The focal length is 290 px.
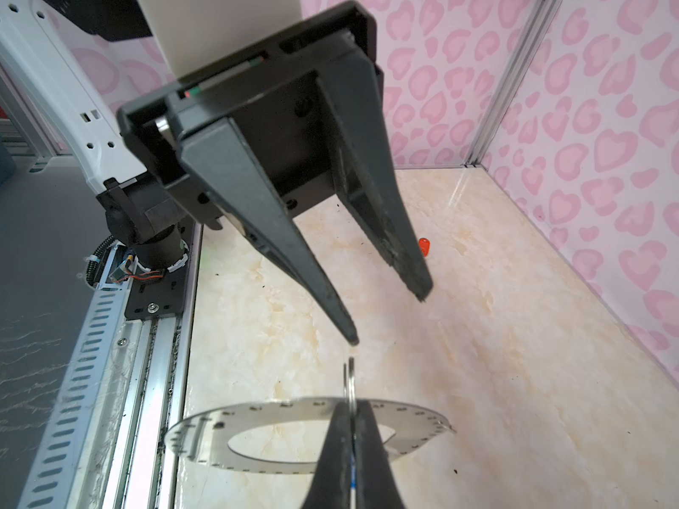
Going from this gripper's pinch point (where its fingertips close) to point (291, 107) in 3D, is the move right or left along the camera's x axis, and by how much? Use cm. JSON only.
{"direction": "left", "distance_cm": 2.1}

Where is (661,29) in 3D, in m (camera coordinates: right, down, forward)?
(0.521, -0.341, 0.440)

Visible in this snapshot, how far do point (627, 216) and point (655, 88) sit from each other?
0.654 ft

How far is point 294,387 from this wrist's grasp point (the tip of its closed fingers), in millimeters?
302

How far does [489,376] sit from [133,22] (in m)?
0.50

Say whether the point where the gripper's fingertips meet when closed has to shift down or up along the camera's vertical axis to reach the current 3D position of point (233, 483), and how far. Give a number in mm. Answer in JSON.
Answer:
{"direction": "down", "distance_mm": 174}

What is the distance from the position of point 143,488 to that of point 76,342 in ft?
0.64

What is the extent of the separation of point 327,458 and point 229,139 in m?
0.09

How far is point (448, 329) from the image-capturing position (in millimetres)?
445

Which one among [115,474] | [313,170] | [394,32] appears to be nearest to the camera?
[313,170]

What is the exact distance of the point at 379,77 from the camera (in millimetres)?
110

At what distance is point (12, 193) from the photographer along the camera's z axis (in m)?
0.52

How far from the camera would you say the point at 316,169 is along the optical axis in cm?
14.0

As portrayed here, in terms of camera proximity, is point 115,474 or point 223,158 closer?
point 223,158

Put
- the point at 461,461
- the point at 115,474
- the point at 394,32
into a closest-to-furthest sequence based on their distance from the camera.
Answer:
the point at 115,474 → the point at 461,461 → the point at 394,32

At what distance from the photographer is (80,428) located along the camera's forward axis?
0.32 meters

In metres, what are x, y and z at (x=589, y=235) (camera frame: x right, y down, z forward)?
(0.512, -0.036, 0.560)

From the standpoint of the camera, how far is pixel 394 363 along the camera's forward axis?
15.79 inches

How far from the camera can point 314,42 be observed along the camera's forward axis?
0.11 metres

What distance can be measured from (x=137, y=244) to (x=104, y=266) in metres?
0.10

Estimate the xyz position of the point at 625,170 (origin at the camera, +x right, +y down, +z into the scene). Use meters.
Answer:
(0.520, -0.143, 0.496)

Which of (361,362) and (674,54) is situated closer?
(361,362)

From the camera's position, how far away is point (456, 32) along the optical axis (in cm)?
62.0

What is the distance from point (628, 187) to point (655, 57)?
19.5 centimetres

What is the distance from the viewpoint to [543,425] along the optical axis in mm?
367

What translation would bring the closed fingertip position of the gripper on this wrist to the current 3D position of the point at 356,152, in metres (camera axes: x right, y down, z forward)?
(0.003, -0.083, 0.002)

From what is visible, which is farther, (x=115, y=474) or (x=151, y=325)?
(x=151, y=325)
